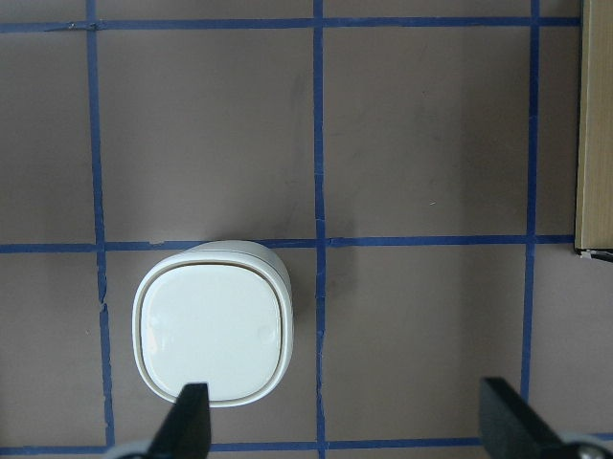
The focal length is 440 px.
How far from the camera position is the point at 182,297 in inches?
14.25

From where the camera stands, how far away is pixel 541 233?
0.501m

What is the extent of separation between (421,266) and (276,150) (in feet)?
0.686

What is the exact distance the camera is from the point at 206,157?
1.594 feet

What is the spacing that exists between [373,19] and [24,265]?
469 millimetres

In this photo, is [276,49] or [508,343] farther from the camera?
[508,343]

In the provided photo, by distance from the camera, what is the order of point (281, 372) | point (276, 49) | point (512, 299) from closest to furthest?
point (281, 372) < point (276, 49) < point (512, 299)

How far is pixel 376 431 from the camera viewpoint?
519 mm

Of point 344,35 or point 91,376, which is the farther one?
point 91,376

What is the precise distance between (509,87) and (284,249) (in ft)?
0.999

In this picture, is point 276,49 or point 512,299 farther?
point 512,299

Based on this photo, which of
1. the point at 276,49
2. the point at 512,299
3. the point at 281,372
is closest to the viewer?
the point at 281,372

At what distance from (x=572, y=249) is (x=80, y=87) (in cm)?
57.2

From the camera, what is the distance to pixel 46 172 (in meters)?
0.481

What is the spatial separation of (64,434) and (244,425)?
0.692ft

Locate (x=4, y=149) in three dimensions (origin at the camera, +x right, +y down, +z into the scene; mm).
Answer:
(-334, -83, 477)

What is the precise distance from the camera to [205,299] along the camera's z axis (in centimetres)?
36.3

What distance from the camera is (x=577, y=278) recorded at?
19.93 inches

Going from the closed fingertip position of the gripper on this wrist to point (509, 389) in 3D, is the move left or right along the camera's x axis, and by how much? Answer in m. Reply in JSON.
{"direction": "right", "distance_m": 0.049}

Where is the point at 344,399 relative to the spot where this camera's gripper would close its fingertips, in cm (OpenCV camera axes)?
(2.6, 14.1, 35.5)

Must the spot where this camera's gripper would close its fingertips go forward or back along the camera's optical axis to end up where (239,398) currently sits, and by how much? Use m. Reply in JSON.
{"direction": "forward", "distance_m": 0.213}

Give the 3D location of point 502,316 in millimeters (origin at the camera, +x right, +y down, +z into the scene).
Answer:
(219, 103, 509)

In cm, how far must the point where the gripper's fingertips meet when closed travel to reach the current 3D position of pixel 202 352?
23.5

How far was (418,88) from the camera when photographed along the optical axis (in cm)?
48.3

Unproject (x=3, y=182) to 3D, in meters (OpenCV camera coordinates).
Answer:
(-0.337, -0.049, 0.481)

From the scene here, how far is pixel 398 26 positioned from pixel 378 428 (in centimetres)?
45.6

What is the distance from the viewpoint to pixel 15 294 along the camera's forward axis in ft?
1.624
